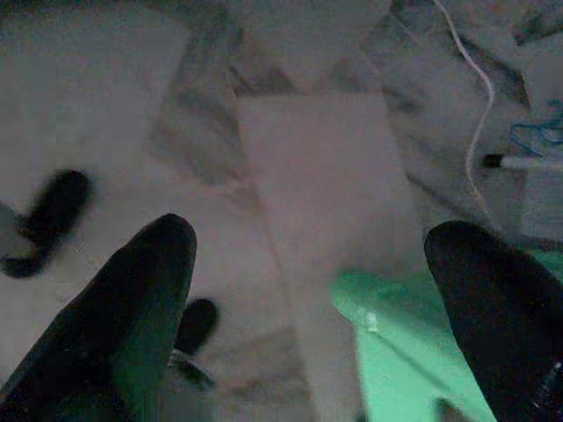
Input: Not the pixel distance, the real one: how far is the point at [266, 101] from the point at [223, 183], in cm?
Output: About 17.2 cm.
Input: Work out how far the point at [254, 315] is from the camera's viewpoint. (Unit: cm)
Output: About 65.6 cm.
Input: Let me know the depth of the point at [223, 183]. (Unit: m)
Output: About 0.649 m.
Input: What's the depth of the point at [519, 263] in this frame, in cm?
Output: About 7.2 cm.
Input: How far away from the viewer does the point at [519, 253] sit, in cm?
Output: About 7.5 cm.
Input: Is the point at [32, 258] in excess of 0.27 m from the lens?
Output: Yes.
